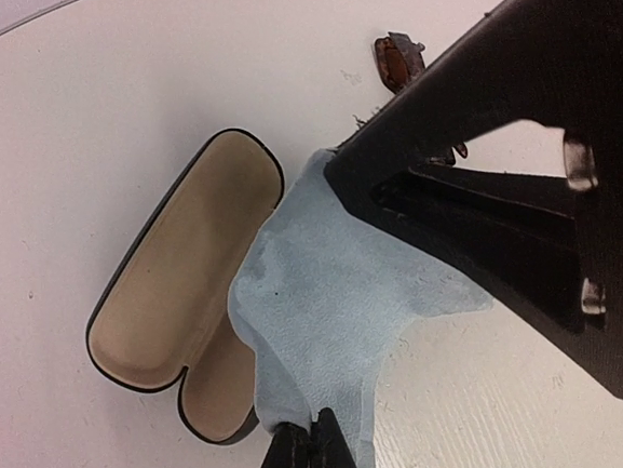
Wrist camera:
[request] Estimate the camera's range to the light blue cloth @ column 333, row 295.
[reply] I'd estimate 4.1 inches.
[request] how far between the case @ column 181, row 295 and the spot at column 489, row 380
[reply] About 7.7 inches apart.
[request] If I drew a straight line from the light blue cloth @ column 333, row 295 to the spot at column 81, row 459, how long would it be?
[reply] Close to 7.8 inches.
[request] Give me the range from the camera to the case @ column 181, row 295.
[reply] Somewhere near 7.8 inches.
[request] Going by depth from the camera, is the spot at column 81, row 459 the nearer one relative to the spot at column 104, row 175? True or false?
[reply] True
[request] how far the spot at column 163, row 395 from the spot at column 152, row 254
[reply] Best guess: 3.2 inches.
[request] what's the real distance the spot at column 46, row 186 to the spot at column 271, row 250
[reply] Roughly 9.3 inches.
[request] i need the depth for the spot at column 152, row 254
[reply] It's 7.4 inches away.
